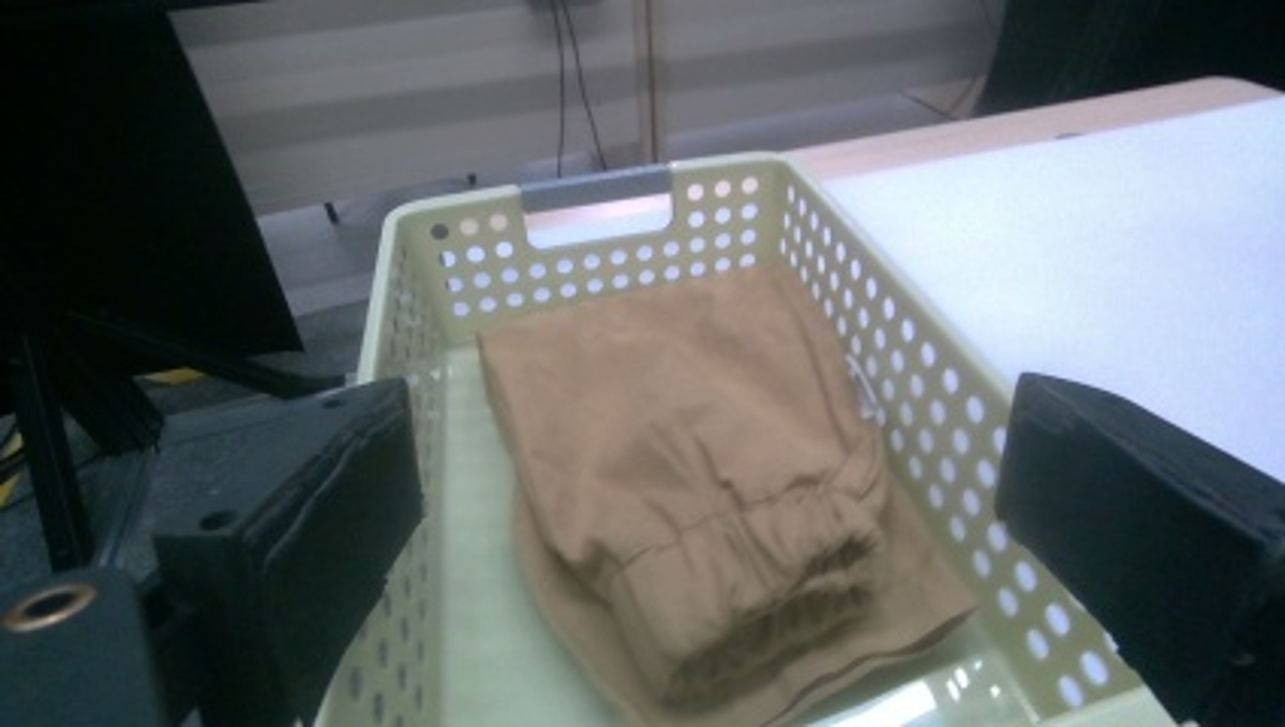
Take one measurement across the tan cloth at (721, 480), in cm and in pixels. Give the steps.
True span ≈ 14.7 cm
Endpoints: (527, 578), (855, 414)
Span in the image = √((855 − 527)² + (578 − 414)²) = 367 px
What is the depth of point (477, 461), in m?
0.30
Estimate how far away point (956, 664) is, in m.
0.23
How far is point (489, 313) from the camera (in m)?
0.36
